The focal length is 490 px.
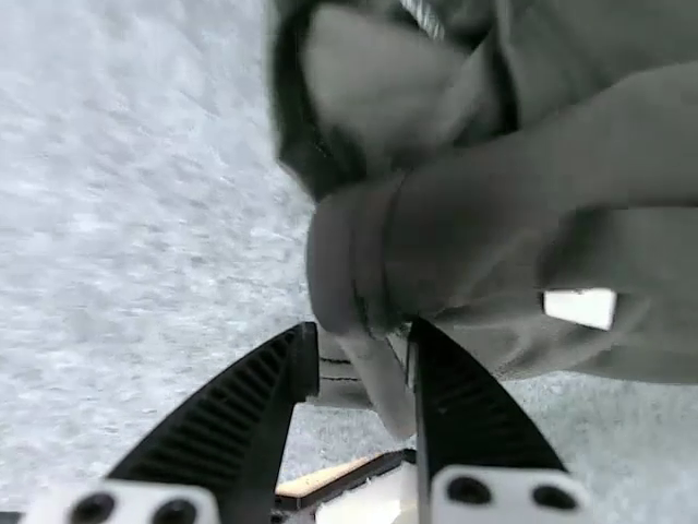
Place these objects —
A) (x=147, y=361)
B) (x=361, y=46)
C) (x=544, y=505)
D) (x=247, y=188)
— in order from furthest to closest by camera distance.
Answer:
(x=147, y=361) → (x=247, y=188) → (x=361, y=46) → (x=544, y=505)

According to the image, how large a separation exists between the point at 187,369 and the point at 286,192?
0.08 metres

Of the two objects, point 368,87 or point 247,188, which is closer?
point 368,87

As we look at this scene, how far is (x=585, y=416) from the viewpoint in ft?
0.66

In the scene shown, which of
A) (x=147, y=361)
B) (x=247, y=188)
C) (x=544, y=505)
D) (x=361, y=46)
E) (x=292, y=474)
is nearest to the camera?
(x=544, y=505)

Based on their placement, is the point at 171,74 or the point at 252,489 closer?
the point at 252,489

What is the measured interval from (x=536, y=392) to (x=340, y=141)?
12.7 centimetres

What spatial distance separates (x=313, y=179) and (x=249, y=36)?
0.128 ft

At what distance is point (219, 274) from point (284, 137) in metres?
0.05

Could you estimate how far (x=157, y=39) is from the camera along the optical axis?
0.12m

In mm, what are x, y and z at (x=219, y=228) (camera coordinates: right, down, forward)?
(-35, -8, 146)

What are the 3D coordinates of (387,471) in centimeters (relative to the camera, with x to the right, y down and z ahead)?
(2.1, 9.0, 20.9)

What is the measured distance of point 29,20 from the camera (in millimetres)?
116

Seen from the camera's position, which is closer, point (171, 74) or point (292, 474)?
point (171, 74)

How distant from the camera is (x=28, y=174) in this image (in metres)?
0.14

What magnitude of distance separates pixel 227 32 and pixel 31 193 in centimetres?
7.2

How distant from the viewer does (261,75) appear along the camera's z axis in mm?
125

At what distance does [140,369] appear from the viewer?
0.574 feet

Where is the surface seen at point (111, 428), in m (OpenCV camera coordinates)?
(-0.086, 0.066, 0.191)

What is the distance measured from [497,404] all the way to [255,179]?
8.6cm

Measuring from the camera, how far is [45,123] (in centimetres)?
12.9

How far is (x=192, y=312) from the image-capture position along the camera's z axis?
0.16 meters

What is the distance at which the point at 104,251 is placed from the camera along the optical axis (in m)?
0.15
